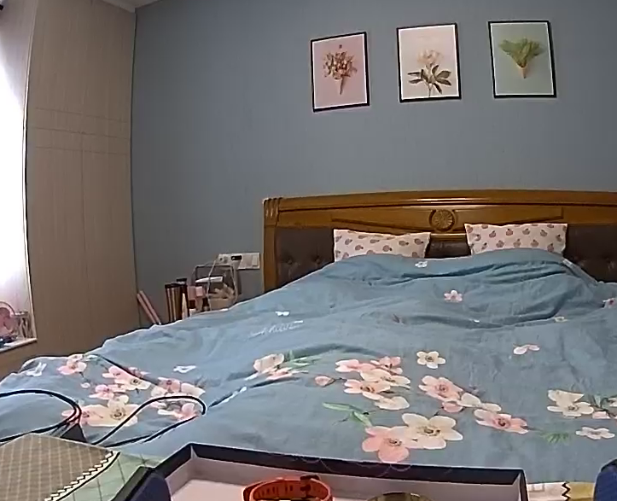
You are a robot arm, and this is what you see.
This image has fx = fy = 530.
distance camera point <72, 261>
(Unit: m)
The depth is 2.645 m.
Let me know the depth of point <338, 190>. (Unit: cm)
Roughly 261.8 cm from the viewpoint.
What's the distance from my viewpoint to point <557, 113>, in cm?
I'd estimate 219.4 cm.
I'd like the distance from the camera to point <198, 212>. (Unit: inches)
115.8 in.
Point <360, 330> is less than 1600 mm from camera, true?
yes
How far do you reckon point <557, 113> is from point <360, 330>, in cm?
About 166.3 cm.
